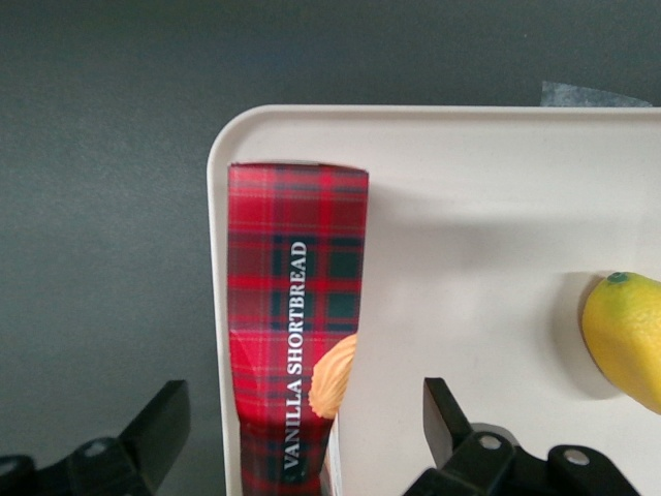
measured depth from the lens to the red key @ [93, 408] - Not visible
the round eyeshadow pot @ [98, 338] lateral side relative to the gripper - No round eyeshadow pot visible
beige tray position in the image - [465, 207]
